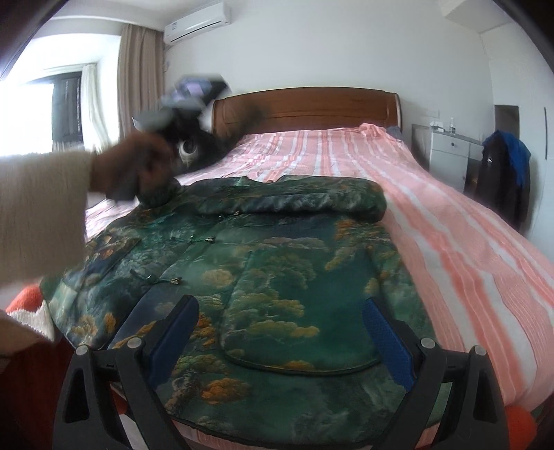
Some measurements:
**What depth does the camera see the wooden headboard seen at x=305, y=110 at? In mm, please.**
roughly 1614 millimetres

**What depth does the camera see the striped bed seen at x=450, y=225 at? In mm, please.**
roughly 321 millimetres

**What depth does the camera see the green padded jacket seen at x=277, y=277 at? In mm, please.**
roughly 199 millimetres

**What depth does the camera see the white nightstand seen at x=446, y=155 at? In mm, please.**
roughly 1166 millimetres

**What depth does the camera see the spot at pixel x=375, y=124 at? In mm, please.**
roughly 1495 millimetres

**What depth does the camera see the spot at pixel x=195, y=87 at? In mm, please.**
roughly 204 millimetres

